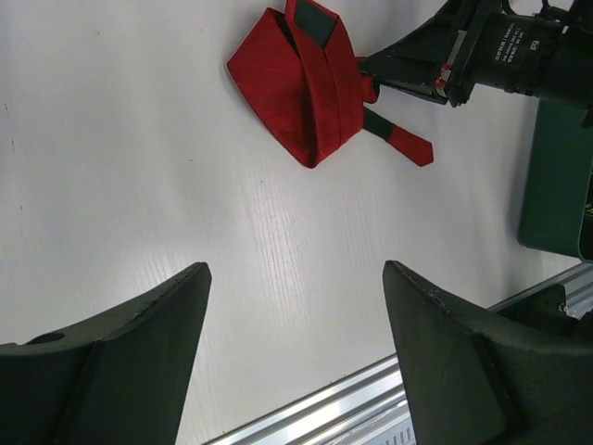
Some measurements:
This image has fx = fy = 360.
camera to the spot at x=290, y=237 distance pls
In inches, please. Approx. 14.5 in.
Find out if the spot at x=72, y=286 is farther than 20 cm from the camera Yes.
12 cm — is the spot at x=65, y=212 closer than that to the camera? No.
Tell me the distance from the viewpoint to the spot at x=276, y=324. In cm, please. Approx. 36.9 cm.
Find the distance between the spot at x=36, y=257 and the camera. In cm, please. Approx. 27.5 cm.
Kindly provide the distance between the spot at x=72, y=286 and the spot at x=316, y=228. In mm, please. Approx. 224 mm.
